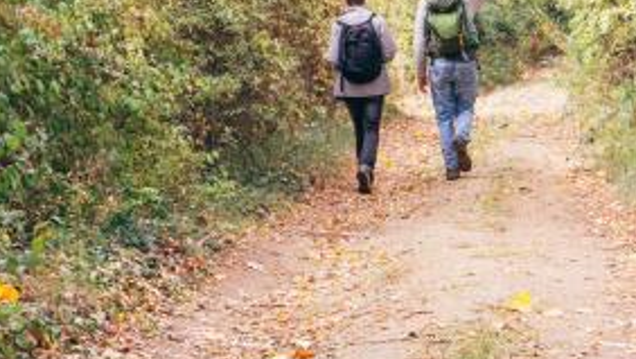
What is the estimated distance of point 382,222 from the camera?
12735 millimetres

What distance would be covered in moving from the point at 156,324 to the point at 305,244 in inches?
122

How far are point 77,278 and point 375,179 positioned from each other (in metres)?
6.93

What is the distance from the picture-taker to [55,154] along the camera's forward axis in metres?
9.65

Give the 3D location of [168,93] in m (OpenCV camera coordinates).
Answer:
(-1.13, -0.65, 10.44)

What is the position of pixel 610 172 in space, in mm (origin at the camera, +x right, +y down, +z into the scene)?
(3054, -68, 14110)

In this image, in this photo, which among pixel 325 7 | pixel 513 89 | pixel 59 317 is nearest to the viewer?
pixel 59 317

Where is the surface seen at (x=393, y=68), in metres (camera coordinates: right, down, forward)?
(1.31, -1.92, 23.67)

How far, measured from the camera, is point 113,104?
974 centimetres

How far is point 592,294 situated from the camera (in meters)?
9.08

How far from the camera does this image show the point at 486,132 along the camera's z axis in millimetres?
19890

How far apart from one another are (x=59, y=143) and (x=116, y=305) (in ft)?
4.34

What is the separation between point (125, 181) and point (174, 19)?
2123 mm

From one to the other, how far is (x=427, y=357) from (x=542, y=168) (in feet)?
27.3

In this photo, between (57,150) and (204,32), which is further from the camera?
(204,32)

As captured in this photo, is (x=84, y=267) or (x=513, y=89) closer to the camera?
(x=84, y=267)

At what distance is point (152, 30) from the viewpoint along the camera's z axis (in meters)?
11.3

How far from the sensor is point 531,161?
16074 mm

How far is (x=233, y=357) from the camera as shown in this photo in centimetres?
858

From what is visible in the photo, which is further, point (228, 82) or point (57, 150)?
point (228, 82)

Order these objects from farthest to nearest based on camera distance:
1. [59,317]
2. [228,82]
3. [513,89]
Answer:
[513,89], [228,82], [59,317]

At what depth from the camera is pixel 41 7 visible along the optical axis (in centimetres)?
894

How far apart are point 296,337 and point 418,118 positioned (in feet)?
48.3
